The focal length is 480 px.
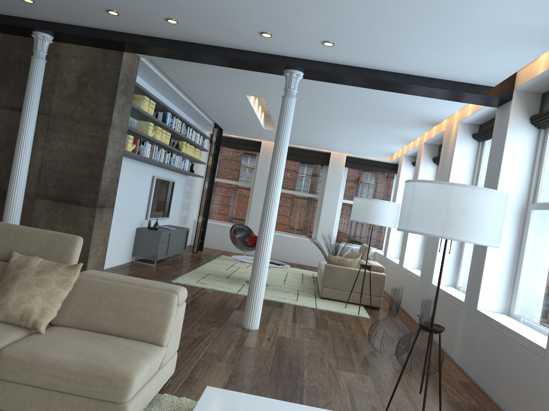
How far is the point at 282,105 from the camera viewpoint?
5281mm

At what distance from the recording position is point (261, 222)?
526cm

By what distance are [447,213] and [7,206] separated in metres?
4.79

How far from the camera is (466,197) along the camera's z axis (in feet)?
9.99

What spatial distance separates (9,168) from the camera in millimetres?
5762

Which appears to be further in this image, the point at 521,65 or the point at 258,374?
the point at 521,65

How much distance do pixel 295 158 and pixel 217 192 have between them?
7.48 feet

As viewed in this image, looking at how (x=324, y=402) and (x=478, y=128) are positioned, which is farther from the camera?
(x=478, y=128)

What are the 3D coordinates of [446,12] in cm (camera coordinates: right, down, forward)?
(126, -142, 349)

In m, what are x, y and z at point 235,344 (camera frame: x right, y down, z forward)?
(-0.37, 1.34, 4.58)

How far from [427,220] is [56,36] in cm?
471

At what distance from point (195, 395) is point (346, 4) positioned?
3.07 metres

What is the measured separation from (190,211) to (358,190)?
4.41 m

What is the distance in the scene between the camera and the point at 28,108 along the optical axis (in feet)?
17.9

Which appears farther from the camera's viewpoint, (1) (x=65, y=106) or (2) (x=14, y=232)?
(1) (x=65, y=106)

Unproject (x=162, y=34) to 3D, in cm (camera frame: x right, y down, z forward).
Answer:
(-120, -183, 509)

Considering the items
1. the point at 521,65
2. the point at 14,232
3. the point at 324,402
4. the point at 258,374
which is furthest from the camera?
the point at 521,65

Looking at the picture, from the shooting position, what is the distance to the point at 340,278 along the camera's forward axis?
7.72 metres

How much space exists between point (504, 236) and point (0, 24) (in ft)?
19.6

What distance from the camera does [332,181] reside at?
40.2ft

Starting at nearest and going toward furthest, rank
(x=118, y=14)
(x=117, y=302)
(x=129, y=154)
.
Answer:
(x=117, y=302), (x=118, y=14), (x=129, y=154)

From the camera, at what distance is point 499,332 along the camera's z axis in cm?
432

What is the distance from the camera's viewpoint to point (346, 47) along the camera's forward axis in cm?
456
